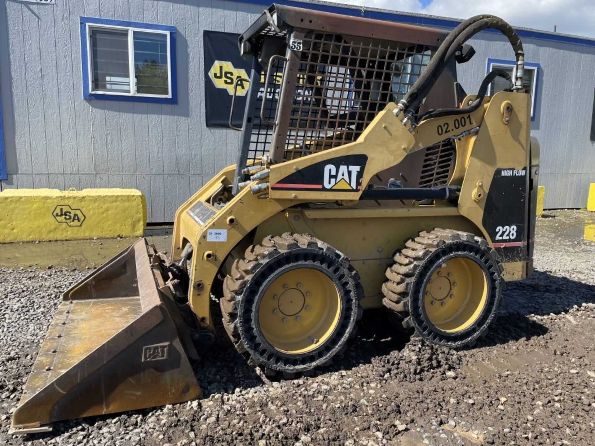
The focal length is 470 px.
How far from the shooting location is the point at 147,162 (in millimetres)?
8664

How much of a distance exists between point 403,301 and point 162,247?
4.83 meters

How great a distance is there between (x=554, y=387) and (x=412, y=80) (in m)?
2.46

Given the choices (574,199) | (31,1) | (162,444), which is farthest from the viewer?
(574,199)

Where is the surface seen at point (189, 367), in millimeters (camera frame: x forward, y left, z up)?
(2896, 662, -886)

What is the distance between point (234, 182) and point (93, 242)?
4196 mm

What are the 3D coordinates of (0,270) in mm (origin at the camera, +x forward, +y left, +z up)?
(5969, 3750, -597)

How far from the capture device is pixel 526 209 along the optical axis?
13.8ft

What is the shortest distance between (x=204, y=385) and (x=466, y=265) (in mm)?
2228

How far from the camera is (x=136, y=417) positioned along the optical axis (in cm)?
277

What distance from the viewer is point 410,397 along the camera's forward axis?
10.1 ft

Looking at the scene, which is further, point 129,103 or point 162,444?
point 129,103

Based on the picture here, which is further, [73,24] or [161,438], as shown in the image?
[73,24]

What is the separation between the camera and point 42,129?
814 cm

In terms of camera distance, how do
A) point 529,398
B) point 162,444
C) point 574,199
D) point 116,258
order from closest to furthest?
point 162,444
point 529,398
point 116,258
point 574,199

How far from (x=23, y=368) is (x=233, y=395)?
155 cm

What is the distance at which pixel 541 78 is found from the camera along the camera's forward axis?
37.5 feet

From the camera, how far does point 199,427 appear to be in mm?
2699

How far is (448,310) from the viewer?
3891 mm

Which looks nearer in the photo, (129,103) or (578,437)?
(578,437)

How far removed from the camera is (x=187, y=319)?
3295 mm

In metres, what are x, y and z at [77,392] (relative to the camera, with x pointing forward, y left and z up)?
(2.64, 1.23, -0.95)

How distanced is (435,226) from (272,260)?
155 cm
